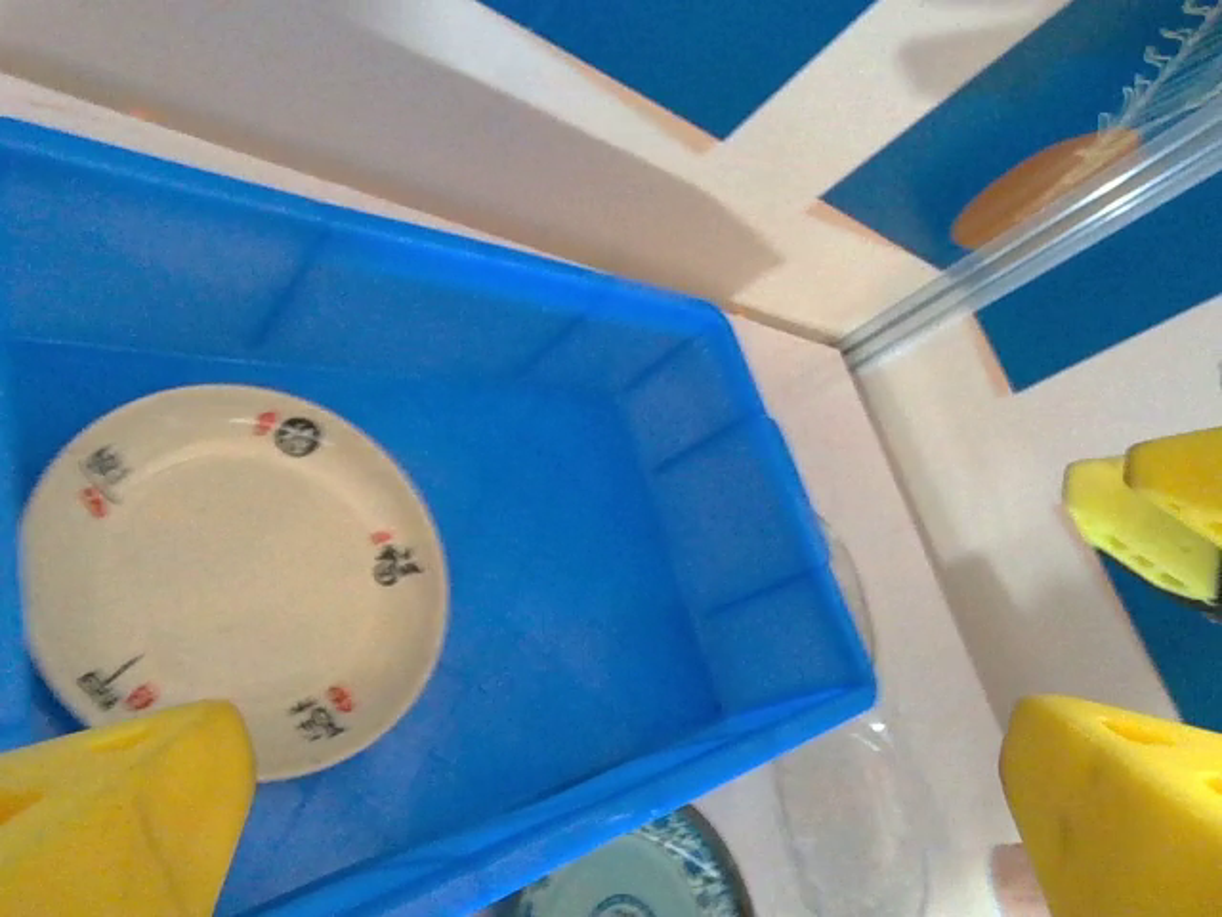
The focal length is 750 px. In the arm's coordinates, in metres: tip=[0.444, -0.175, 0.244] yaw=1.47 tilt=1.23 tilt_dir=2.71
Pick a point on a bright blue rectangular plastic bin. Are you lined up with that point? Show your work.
Bright blue rectangular plastic bin: pixel (652, 639)
Where the gripper would land, going straight down: (147, 909)
Gap right in the picture ~ 0.213 m
Gap up in the picture ~ 0.147 m
Picture right, in the arm's axes = (cos(yaw), sin(yaw)) = (cos(1.47), sin(1.47)) = (0.101, 0.995)
Picture up, in the arm's axes = (-sin(yaw), cos(yaw)) = (-0.995, 0.101)
Move = gap right * picture right + gap up * picture up = 0.213 * (0.101, 0.995) + 0.147 * (-0.995, 0.101) = (-0.125, 0.227) m
Goal = tip + move = (0.444, -0.175) + (-0.125, 0.227) = (0.319, 0.052) m
Distance to move = sqrt((-0.125)**2 + 0.227**2) = 0.259 m
Lined up (within 0.02 m)? 0.259 >= 0.02, so no
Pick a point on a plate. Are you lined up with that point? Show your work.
Plate: pixel (226, 545)
Where the gripper would land, going straight down: (147, 909)
Gap right in the picture ~ -0.015 m (as if seen from straight overhead; perspective puts the point's pixel right of the landing spot)
Gap up in the picture ~ 0.117 m
Picture right, in the arm's axes = (cos(yaw), sin(yaw)) = (cos(1.47), sin(1.47)) = (0.101, 0.995)
Picture up, in the arm's axes = (-sin(yaw), cos(yaw)) = (-0.995, 0.101)
Move = gap right * picture right + gap up * picture up = -0.015 * (0.101, 0.995) + 0.117 * (-0.995, 0.101) = (-0.118, -0.003) m
Goal = tip + move = (0.444, -0.175) + (-0.118, -0.003) = (0.326, -0.178) m
Distance to move = sqrt((-0.118)**2 + (-0.003)**2) = 0.118 m
Lined up (within 0.02 m)? 0.118 >= 0.02, so no
